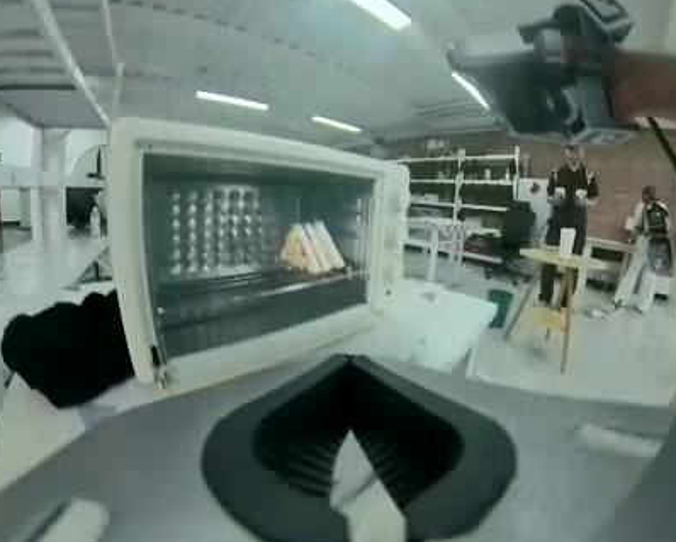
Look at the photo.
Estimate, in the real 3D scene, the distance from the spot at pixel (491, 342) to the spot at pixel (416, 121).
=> 14.7 feet.
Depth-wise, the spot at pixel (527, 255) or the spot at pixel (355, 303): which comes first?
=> The spot at pixel (355, 303).
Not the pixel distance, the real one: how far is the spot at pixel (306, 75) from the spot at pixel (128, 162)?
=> 14.1 feet.
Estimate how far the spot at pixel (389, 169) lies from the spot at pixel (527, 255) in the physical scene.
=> 5.1 feet.
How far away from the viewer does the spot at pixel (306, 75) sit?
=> 10.7 feet.
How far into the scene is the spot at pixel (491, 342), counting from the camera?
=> 5.8 feet.
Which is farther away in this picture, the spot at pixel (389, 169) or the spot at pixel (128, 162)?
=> The spot at pixel (389, 169).
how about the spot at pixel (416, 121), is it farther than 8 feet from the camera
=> Yes.
